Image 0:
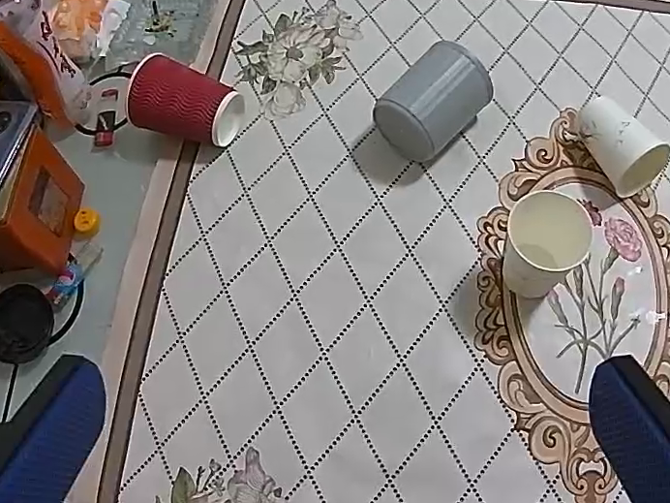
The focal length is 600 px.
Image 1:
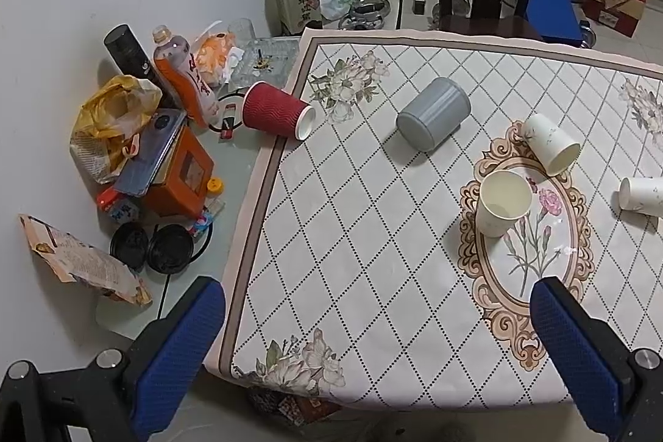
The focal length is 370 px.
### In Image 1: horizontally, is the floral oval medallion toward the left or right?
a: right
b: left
a

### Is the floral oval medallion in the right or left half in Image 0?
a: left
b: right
b

